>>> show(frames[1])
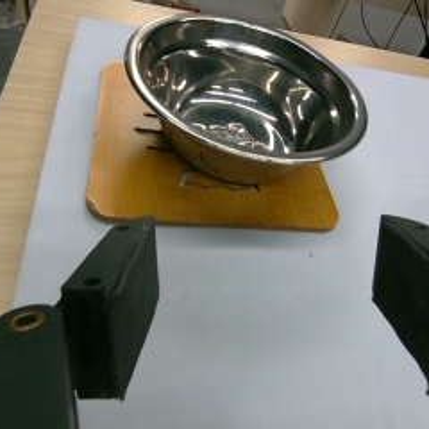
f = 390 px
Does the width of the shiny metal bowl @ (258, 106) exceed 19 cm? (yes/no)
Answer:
No.
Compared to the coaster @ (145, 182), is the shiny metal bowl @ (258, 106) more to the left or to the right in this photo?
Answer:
right
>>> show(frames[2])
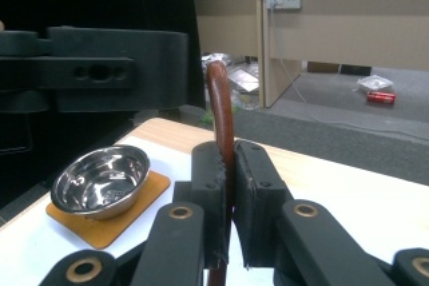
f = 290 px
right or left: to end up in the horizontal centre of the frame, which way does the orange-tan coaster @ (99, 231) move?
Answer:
right
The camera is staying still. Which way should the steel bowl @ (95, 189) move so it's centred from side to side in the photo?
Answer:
right
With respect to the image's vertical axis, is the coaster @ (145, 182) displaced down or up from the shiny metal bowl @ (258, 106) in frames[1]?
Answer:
down
